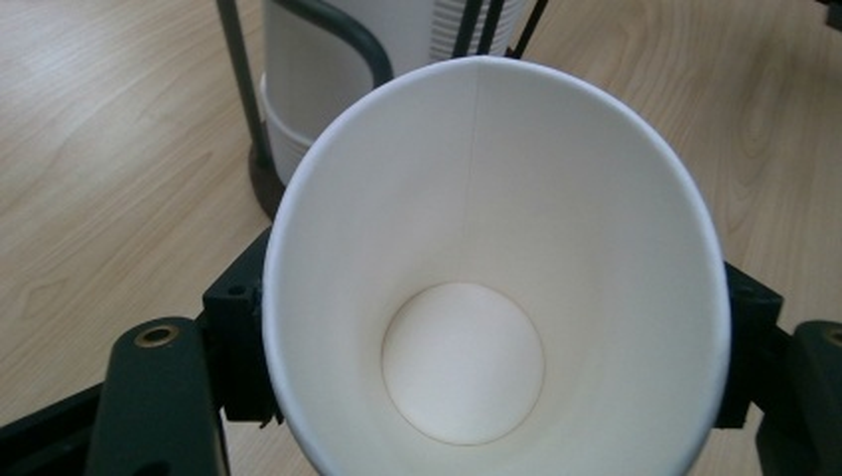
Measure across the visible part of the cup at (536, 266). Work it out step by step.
Actual size ≈ 6.7 cm
Endpoints: (265, 266), (721, 266)
Size in the image = 721 - 265 = 456 px
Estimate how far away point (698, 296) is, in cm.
6.5
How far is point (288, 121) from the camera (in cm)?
17.6
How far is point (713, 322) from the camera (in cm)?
6.2
